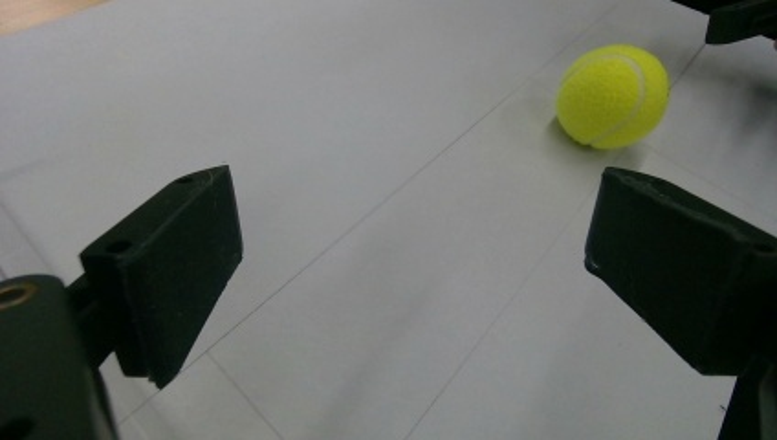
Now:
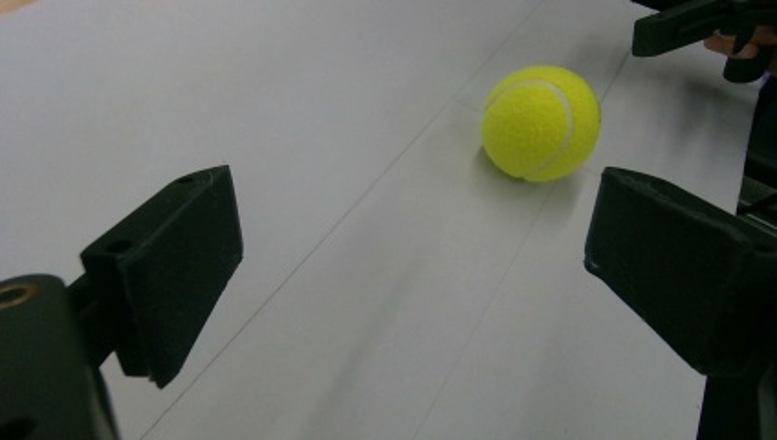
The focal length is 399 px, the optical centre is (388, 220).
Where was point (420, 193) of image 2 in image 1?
[498, 149]
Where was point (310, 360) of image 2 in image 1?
[403, 261]
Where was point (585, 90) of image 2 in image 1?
[658, 66]
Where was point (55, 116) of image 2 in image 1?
[202, 60]
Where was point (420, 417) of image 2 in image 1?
[493, 315]
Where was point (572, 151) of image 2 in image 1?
[641, 118]
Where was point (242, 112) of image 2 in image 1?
[349, 71]
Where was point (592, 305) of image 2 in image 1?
hidden
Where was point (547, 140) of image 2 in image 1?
[619, 105]
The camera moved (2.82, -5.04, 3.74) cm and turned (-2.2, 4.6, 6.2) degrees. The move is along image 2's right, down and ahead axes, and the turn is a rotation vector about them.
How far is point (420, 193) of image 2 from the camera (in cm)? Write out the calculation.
Same point in image 1: (498, 149)
Lens distortion: small
Without the rotation = (498, 149) rotated by (2.2, -4.6, -6.2) degrees = (456, 125)
Parallax in y = 125 - 193 = -68 px
Pixels from centre = 125 - 220 = -95 px
Depth = (focal length * move down - pixels from centre * move ahead) / parallax = (399 * (-5.04) - (-95) * 3.74) / (-68) = (-2010.96 - (-355.3)) / (-68) = -1655.66 / (-68) = 24.3 cm
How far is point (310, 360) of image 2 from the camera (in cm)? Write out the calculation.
Same point in image 1: (403, 261)
Lens distortion: small
Without the rotation = (403, 261) rotated by (2.2, -4.6, -6.2) degrees = (375, 245)
Parallax in y = 245 - 360 = -115 px
Pixels from centre = 245 - 220 = 25 px
Depth = (focal length * move down - pixels from centre * move ahead) / parallax = (399 * (-5.04) - 25 * 3.74) / (-115) = (-2010.96 - 93.5) / (-115) = -2104.46 / (-115) = 18.3 cm
